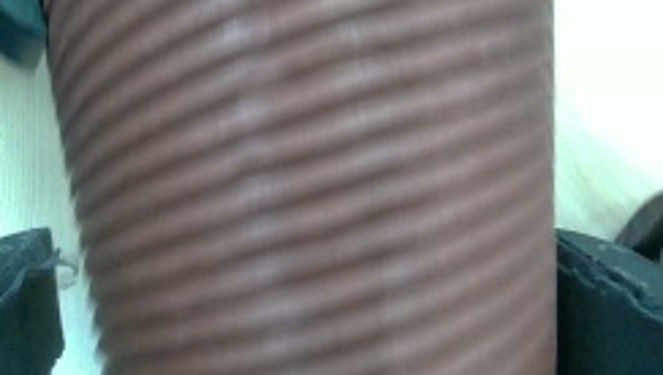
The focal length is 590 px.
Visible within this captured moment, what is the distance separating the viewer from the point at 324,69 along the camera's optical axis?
0.202 ft

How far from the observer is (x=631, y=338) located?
2.97 inches

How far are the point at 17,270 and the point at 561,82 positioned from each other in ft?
0.817

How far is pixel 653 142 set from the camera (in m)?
0.252

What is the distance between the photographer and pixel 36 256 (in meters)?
0.079

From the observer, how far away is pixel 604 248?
0.091 meters

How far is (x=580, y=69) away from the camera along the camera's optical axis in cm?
27.8

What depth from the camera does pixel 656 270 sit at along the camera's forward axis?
0.085 metres

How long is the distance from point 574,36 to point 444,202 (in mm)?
257

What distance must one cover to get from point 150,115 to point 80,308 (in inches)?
6.47

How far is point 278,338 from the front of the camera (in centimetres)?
6.4

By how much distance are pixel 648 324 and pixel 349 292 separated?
36mm

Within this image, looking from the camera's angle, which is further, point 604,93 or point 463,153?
point 604,93

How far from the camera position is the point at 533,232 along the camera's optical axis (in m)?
0.066

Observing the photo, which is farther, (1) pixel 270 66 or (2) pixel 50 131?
(2) pixel 50 131

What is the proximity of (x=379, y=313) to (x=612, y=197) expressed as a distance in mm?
198

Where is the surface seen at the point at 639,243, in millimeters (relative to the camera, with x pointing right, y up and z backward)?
(98, -19, -206)

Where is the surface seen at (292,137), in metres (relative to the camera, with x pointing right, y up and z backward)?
(-0.004, 0.005, -0.062)

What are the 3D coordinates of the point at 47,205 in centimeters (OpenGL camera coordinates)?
(-11.9, -0.7, -23.4)
